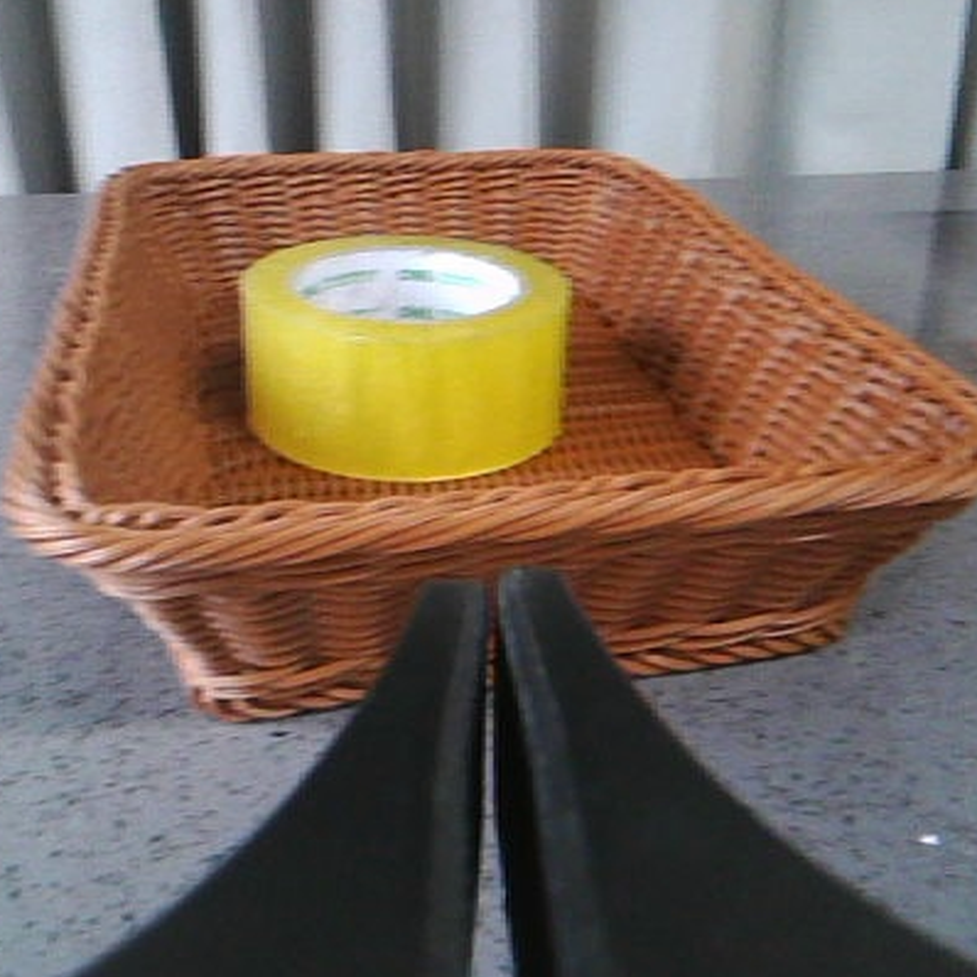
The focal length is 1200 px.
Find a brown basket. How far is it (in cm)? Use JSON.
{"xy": [762, 443], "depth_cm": 38.3}
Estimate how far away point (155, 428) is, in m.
0.367
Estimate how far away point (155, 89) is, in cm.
73.0
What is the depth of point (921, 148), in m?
0.836
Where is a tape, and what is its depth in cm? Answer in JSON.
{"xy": [406, 357], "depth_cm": 35.9}
